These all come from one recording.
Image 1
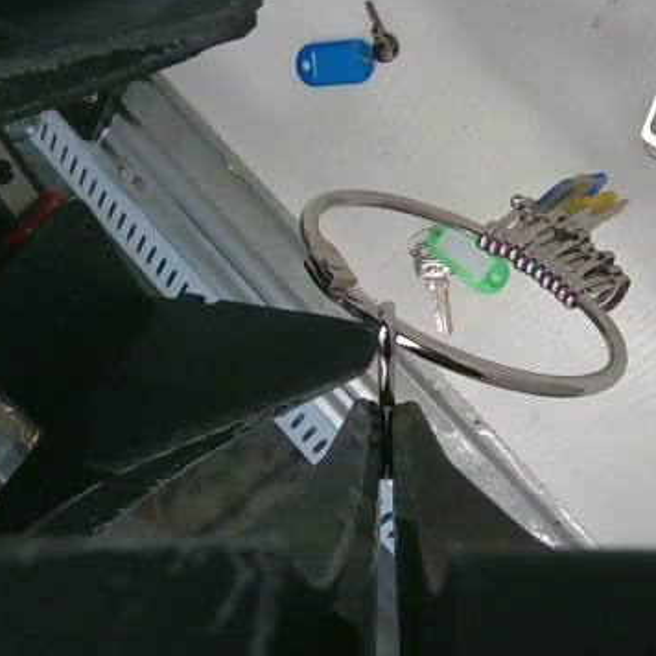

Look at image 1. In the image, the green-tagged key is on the right.
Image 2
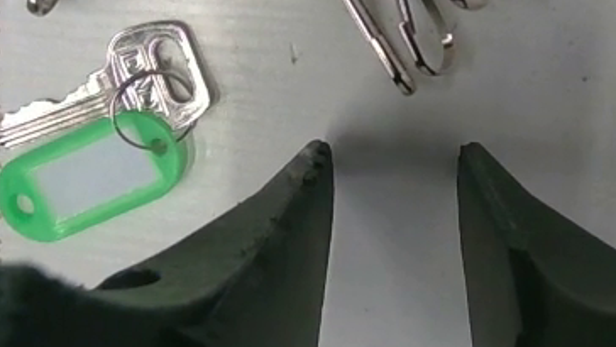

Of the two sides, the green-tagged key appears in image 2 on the left.
